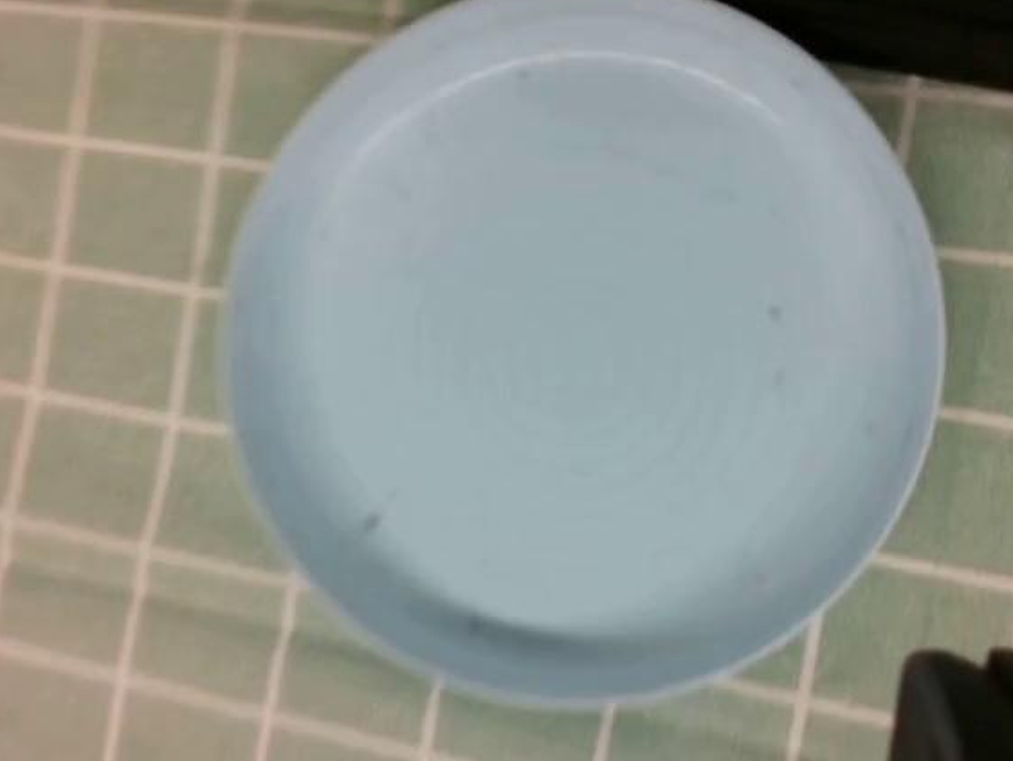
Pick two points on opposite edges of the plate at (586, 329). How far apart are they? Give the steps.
Actual size ≈ 21.2 cm
Opposite edges: (230, 395), (937, 284)
Size in the image = √((937 − 230)² + (395 − 284)²) = 716 px
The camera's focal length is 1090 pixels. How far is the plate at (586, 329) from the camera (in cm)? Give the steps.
Distance = focal length × actual size / size in the image = 1090 × 21.2 / 716 = 32.3 cm
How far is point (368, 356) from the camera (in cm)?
33.8
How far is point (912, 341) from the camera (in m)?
0.301
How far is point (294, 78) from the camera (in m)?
0.347
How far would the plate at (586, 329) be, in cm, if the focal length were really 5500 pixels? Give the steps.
Distance = focal length × actual size / size in the image = 5500 × 21.2 / 716 = 162.8 cm
